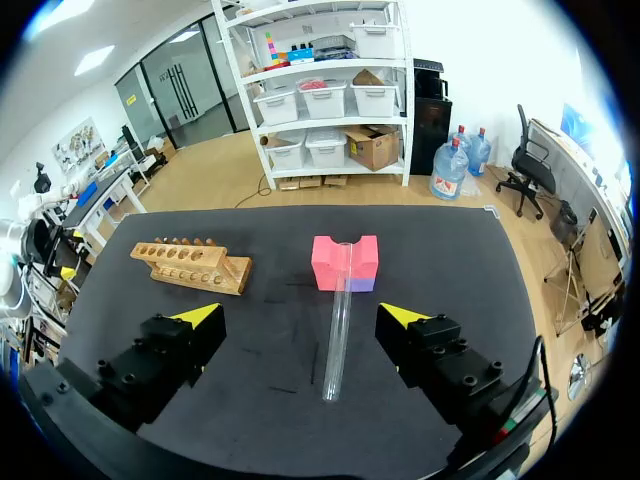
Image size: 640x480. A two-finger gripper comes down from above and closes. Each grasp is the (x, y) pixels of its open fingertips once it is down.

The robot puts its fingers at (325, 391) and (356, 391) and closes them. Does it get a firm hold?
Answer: No

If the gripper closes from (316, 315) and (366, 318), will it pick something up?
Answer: Yes

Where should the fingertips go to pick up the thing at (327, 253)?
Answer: [[328, 312], [355, 311]]

